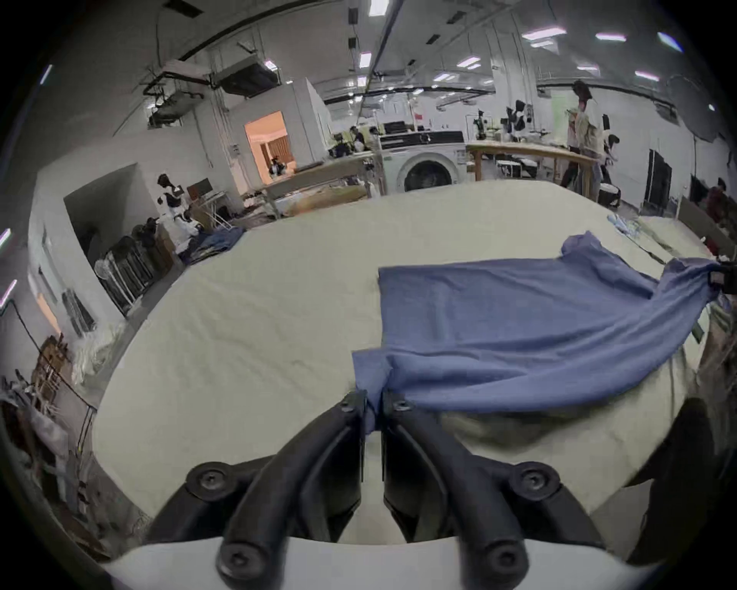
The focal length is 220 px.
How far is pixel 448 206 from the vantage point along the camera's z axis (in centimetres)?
69.3

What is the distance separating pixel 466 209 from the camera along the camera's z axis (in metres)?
0.644

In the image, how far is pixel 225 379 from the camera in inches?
11.39

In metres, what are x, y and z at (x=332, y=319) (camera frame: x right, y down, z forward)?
(-0.059, 0.040, 0.356)

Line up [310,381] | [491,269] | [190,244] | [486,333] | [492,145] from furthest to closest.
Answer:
[190,244], [492,145], [491,269], [310,381], [486,333]

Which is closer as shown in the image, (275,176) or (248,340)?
(248,340)

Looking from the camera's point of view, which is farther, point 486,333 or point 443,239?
point 443,239

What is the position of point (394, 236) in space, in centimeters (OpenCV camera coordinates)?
(6.6, -15.7, 56.4)

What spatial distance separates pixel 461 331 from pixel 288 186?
1496 mm

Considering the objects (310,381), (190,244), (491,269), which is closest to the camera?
(310,381)

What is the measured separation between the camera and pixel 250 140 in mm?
4535

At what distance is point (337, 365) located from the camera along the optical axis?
0.286m

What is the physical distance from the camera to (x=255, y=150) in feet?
15.556

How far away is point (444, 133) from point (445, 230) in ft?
3.555

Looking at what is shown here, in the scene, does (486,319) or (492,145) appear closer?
(486,319)

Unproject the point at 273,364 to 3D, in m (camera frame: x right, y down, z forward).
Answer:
(-0.145, 0.105, 0.302)

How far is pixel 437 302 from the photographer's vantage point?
0.922 ft

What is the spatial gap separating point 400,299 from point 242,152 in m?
6.731

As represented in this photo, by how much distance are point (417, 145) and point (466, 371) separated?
140.5cm

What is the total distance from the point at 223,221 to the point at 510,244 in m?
4.973

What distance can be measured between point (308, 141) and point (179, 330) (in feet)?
20.101

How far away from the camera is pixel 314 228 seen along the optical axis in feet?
2.438

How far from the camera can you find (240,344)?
0.345 m
